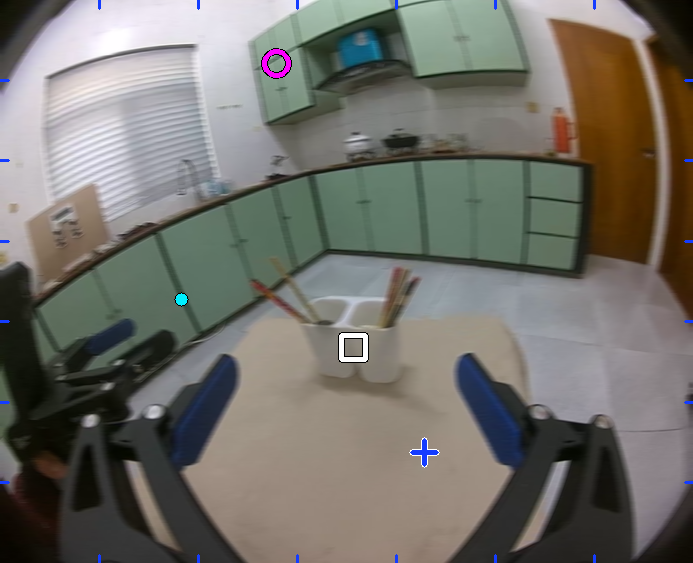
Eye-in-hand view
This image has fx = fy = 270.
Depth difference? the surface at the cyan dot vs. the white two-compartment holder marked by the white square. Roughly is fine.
1.0 metres
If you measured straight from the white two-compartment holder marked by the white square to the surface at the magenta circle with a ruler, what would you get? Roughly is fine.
2.6 metres
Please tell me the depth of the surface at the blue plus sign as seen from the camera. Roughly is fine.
0.3 metres
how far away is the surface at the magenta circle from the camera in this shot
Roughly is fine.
1.8 metres
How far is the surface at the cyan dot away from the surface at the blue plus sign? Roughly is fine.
1.5 metres
